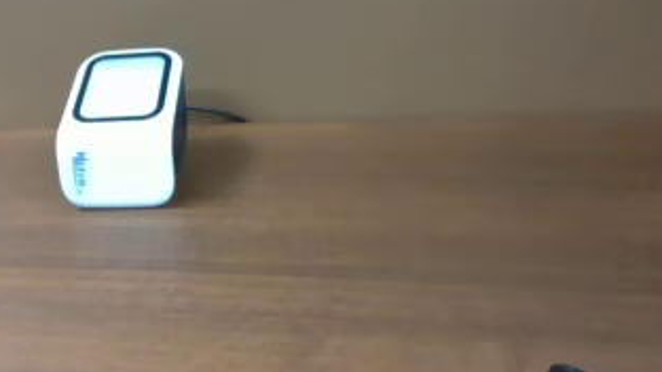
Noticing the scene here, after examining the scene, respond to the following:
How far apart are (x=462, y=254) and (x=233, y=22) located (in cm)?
28.4

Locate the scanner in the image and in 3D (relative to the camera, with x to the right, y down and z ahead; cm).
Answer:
[123,129], at (-15.2, -4.1, 48.7)

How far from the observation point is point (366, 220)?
1.608ft

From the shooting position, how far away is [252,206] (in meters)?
0.509

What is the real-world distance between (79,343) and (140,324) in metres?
0.036

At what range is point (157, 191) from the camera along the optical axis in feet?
1.638

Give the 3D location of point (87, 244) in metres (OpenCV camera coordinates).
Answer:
(-0.170, 0.041, 0.464)

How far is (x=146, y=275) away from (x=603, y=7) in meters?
0.420

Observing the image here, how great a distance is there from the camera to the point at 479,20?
0.593m

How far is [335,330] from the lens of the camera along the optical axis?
390 mm

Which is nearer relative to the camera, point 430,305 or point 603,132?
point 430,305

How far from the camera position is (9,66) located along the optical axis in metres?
0.611

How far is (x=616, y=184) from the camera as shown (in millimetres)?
527

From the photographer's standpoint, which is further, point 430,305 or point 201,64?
point 201,64

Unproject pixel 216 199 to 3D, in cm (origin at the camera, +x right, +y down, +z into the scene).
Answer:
(-8.7, 1.0, 51.6)

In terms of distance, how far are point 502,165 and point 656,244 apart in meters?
0.126

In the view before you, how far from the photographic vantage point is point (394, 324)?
1.294 ft

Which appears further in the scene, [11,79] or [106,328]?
[11,79]
